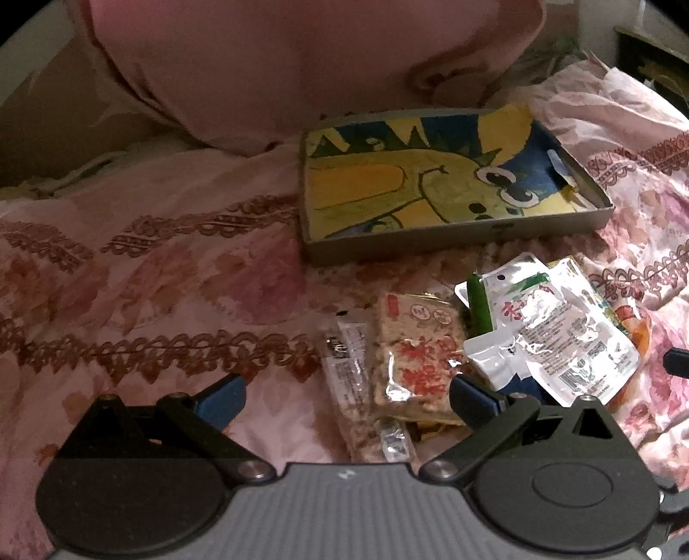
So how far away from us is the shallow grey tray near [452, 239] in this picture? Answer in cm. Roughly 28.2 cm.
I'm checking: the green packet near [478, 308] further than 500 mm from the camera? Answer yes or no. no
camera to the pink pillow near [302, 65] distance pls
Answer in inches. Depth: 19.2 in.
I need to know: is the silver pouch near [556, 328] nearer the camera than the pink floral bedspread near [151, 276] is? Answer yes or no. yes
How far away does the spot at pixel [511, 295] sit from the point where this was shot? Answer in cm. 24.7 cm or so.
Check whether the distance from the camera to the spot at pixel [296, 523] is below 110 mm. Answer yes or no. yes
